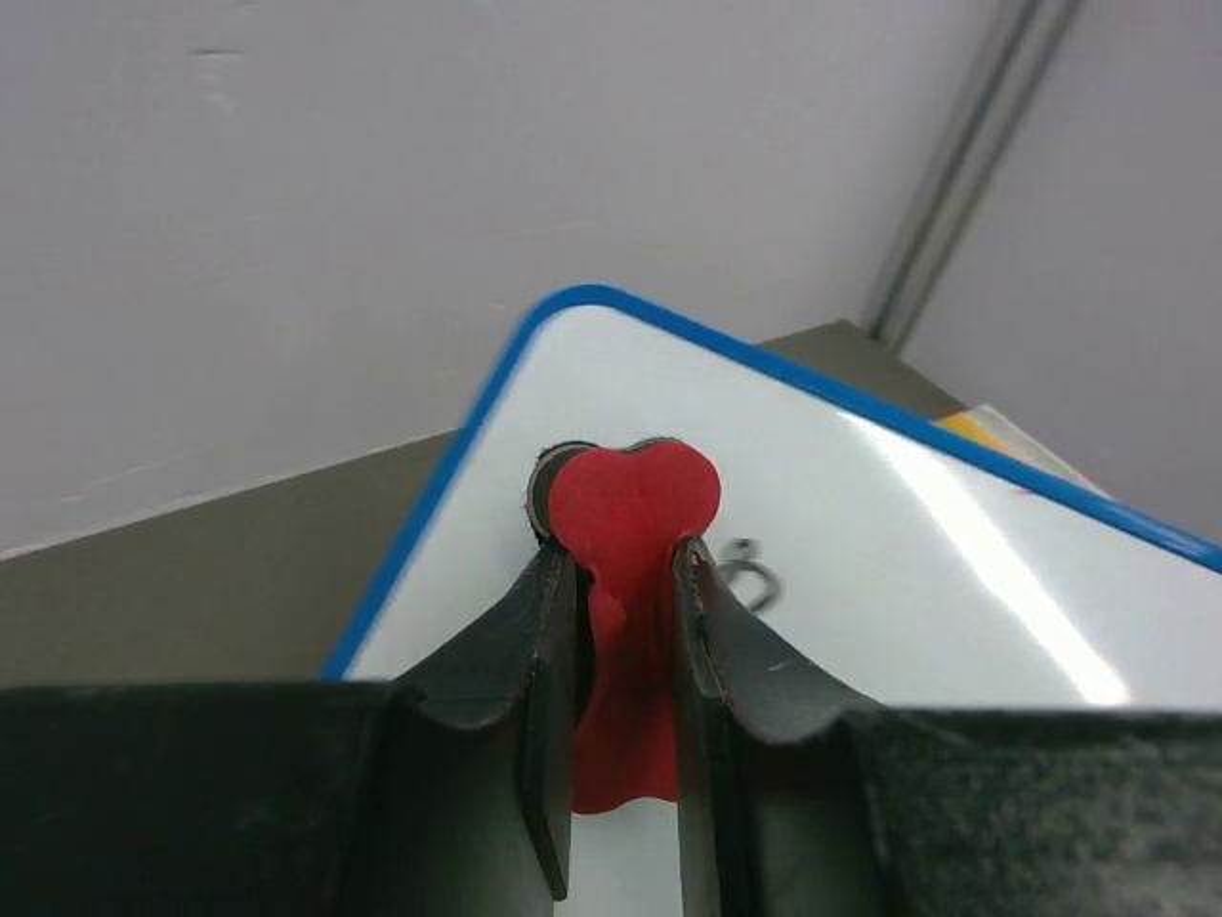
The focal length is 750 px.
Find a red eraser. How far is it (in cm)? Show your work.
Location: (629, 505)
Edge pixels: (622, 449), (638, 796)
Apparent size = √((638 − 622)² + (796 − 449)²) = 347 px
True size ≈ 5.8 cm
Distance = focal length × true size ÷ apparent size = 750 × 5.8 ÷ 347 = 12.5 cm
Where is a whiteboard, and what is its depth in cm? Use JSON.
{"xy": [898, 575], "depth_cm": 17.4}
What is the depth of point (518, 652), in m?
0.090
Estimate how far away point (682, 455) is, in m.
0.133
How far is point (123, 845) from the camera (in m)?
0.031
